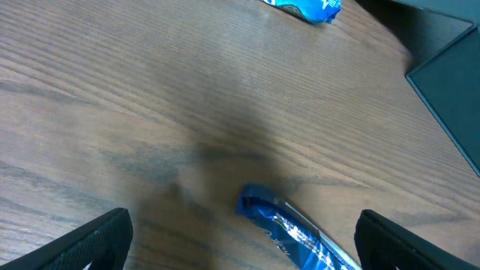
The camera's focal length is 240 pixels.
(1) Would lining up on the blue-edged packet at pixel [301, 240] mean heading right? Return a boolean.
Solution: True
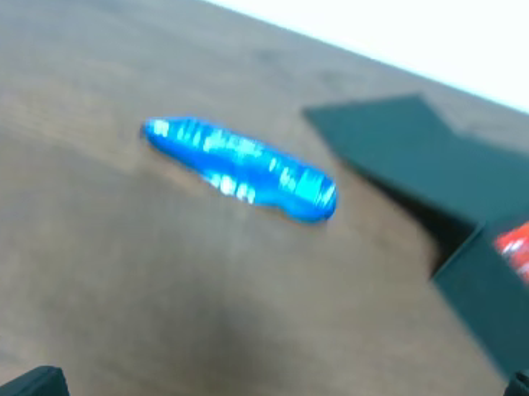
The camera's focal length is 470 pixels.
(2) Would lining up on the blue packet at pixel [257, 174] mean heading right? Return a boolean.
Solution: False
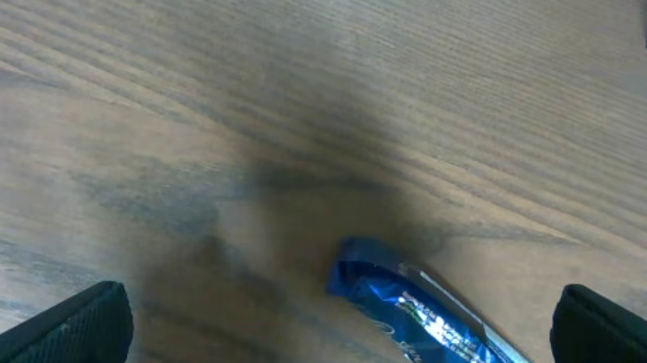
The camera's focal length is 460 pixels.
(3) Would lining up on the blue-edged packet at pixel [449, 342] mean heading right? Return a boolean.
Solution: True
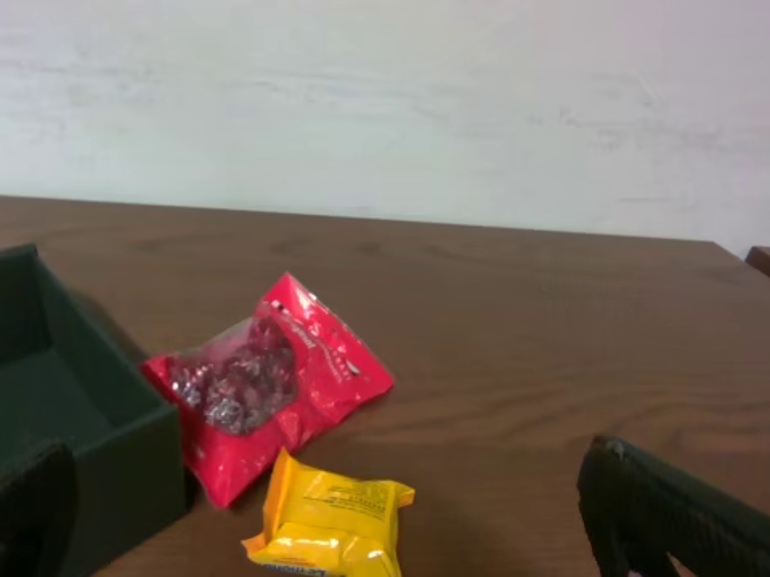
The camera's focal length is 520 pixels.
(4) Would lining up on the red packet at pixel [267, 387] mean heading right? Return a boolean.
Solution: False
